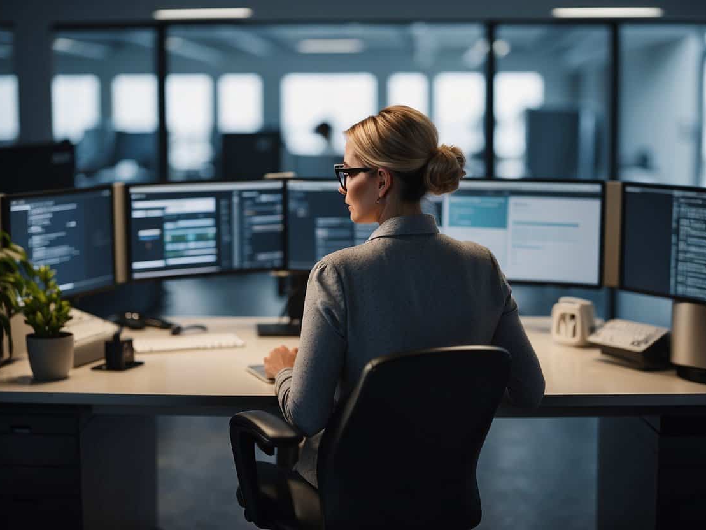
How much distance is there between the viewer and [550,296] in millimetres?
5804

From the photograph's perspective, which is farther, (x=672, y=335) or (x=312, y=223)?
(x=312, y=223)

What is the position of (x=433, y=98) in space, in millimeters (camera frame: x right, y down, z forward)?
(563, -1158, 5782)

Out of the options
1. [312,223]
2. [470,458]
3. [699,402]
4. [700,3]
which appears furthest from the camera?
[700,3]

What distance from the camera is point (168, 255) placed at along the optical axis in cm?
297

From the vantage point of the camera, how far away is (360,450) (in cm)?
168

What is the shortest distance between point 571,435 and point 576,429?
12 centimetres

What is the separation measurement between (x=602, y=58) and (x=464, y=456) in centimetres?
455

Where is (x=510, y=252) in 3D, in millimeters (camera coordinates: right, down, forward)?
(557, -44, 2932)

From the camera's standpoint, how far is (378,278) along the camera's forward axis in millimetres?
1732

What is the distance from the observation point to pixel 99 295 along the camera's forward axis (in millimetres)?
5260

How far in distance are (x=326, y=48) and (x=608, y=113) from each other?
1.99 metres

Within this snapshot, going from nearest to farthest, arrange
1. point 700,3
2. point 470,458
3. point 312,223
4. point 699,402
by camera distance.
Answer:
point 470,458 < point 699,402 < point 312,223 < point 700,3

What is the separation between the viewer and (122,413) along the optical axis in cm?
239

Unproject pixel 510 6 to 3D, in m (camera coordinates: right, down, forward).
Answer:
(1.05, -1.72, 5.54)

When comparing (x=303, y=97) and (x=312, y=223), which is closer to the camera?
(x=312, y=223)

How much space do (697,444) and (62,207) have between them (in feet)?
6.71

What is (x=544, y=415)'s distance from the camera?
91.6 inches

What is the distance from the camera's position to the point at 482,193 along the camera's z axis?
115 inches

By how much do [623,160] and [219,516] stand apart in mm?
3847

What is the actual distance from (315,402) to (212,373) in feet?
2.51

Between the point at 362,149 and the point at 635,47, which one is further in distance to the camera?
the point at 635,47

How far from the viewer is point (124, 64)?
19.1ft
